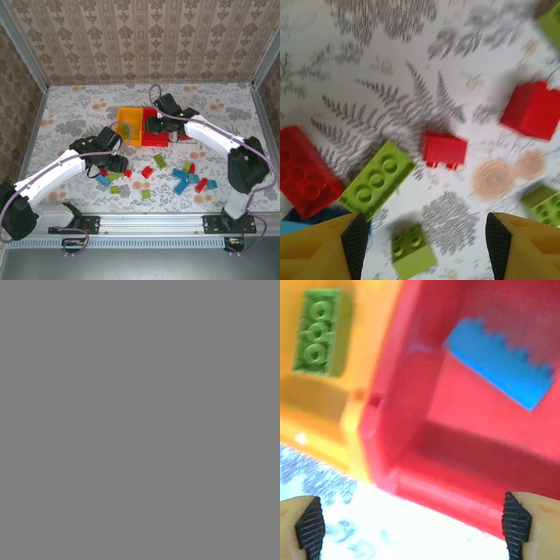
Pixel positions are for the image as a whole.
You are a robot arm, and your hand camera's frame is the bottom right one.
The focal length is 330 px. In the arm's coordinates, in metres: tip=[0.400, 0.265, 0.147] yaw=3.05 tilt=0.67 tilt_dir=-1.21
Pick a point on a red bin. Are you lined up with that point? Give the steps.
Red bin: at (397, 435)
Going straight down, the gripper lands at: (476, 466)
Offset right in the picture ~ -0.036 m
Offset up in the picture ~ 0.021 m
Picture right, in the arm's axes = (cos(yaw), sin(yaw)) = (cos(3.05), sin(3.05)) = (-0.996, 0.091)
Picture up, in the arm's axes = (-sin(yaw), cos(yaw)) = (-0.091, -0.996)
Move = offset right * picture right + offset up * picture up = -0.036 * (-0.996, 0.091) + 0.021 * (-0.091, -0.996) = (0.034, -0.024) m
Goal = tip + move = (0.400, 0.265) + (0.034, -0.024) = (0.434, 0.241) m
Distance to move = sqrt(0.034**2 + (-0.024)**2) = 0.042 m
Lined up (within 0.02 m)? 0.042 >= 0.02, so no
